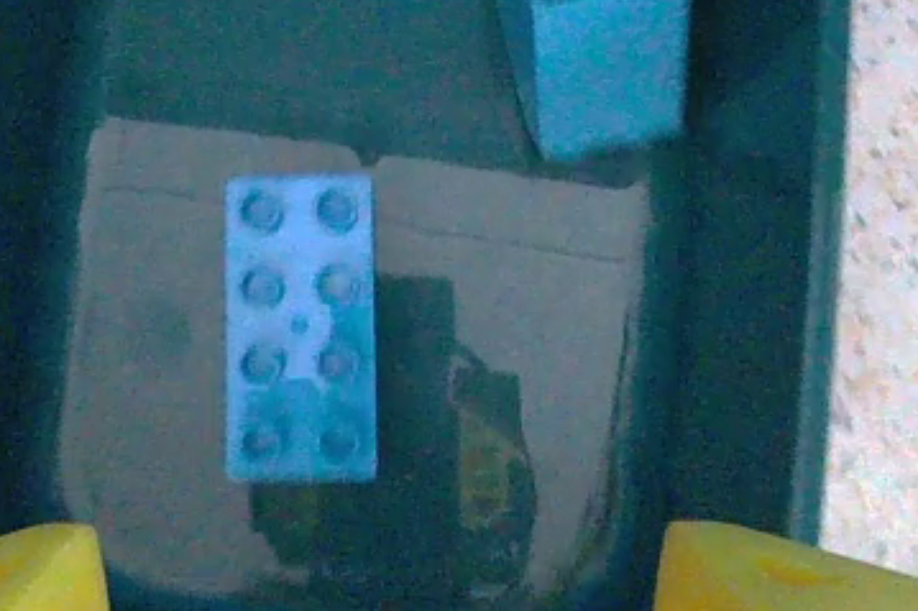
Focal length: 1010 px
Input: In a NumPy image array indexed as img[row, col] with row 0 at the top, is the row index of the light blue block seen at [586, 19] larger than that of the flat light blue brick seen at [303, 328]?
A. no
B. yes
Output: A
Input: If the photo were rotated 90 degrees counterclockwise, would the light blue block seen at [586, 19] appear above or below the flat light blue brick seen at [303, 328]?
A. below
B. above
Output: B
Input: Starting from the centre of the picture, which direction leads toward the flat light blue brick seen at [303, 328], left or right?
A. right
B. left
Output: B
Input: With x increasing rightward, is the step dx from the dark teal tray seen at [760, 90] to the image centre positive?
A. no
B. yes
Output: A
